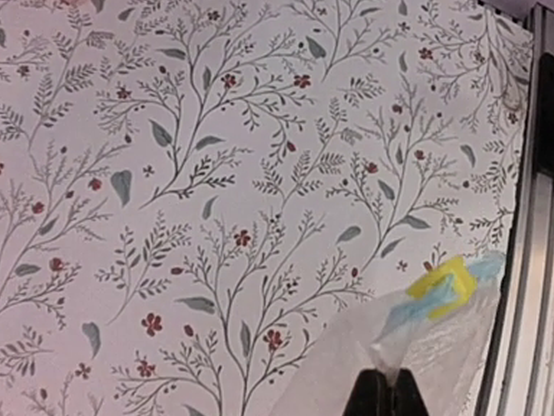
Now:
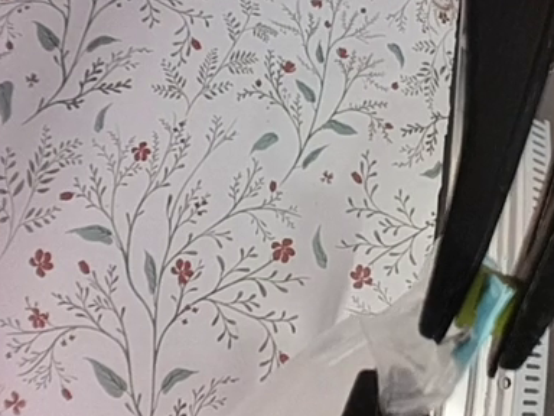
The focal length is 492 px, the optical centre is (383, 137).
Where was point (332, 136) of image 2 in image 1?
[408, 230]
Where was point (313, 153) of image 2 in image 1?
[391, 245]
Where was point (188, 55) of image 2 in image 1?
[284, 156]
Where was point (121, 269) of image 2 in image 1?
[221, 334]
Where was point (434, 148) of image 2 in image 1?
[500, 240]
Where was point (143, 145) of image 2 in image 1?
[244, 232]
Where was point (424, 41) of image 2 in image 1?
[494, 141]
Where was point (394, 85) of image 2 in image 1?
[465, 184]
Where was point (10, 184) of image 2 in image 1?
[128, 257]
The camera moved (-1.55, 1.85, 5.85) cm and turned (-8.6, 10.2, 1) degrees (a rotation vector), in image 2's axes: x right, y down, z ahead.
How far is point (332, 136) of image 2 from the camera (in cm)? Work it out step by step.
Same point in image 1: (408, 230)
Lens distortion: small
Without the rotation = (408, 230) rotated by (8.6, -10.2, -1) degrees = (321, 156)
Parallax in y = 156 - 136 = 20 px
Pixels from centre = 156 - 137 = 19 px
Depth = (focal length × move down - pixels from centre × move ahead) / parallax = (492 × 1.85 - 19 × 5.85) / 20 = (910.2 - 111.15) / 20 = 799.05 / 20 = 40.0 cm
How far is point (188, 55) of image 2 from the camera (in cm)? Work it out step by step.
Same point in image 1: (284, 156)
Lens distortion: too large to triangulate
Estimated depth ≈ 36.3 cm
